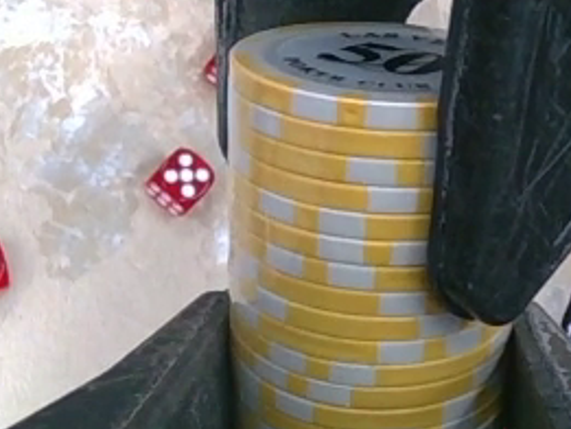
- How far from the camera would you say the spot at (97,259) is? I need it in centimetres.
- 33.1 cm
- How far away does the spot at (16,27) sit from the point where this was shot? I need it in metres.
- 0.338 m
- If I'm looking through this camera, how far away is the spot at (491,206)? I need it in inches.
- 3.9 in
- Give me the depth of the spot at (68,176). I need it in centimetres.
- 33.4 cm
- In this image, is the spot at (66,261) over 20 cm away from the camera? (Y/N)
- Y
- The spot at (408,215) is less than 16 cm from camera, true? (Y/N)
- Y
